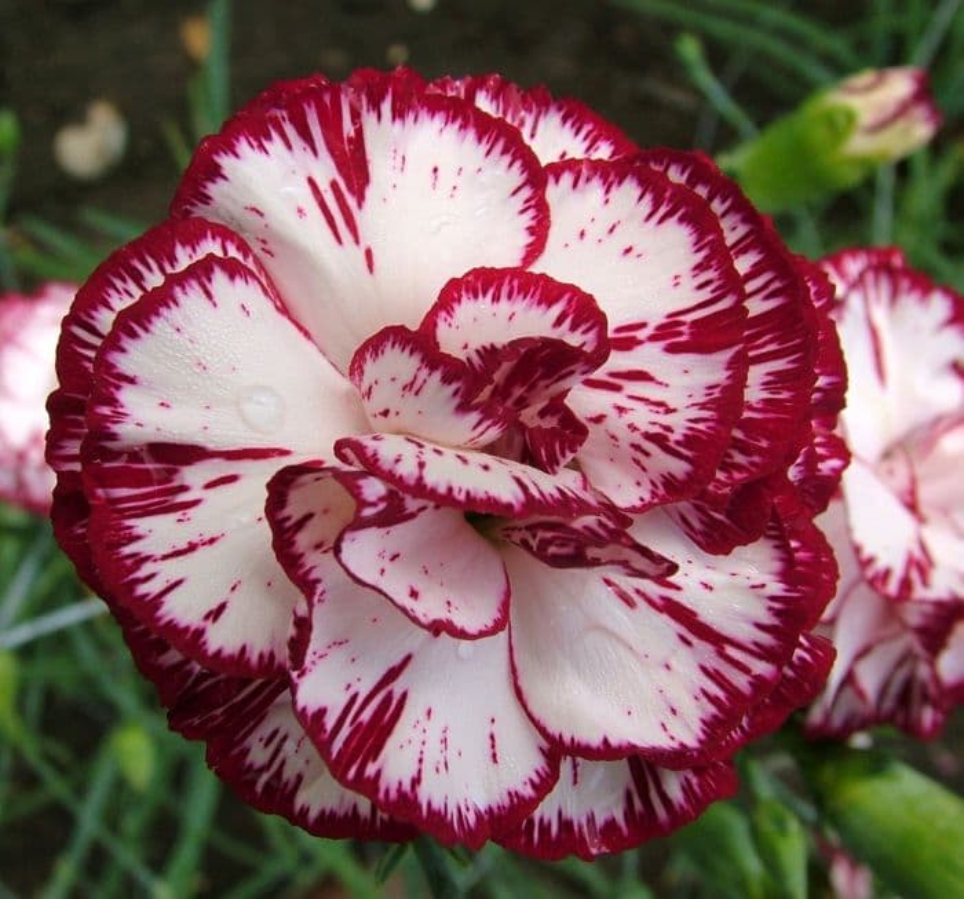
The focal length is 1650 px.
the green flower bud seen at (835, 138) est. width - 1.1 centimeters
the white and red carnation seen at (456, 467) est. width - 5.5 centimeters
the petal fringed edge seen at (203, 460) size along longest axis - 2.8 centimeters
the green flower bud seen at (835, 138) or the white and red carnation seen at (456, 467) farther away - the green flower bud
the petal fringed edge seen at (203, 460) / the white and red carnation seen at (456, 467) distance - 1.8 centimeters
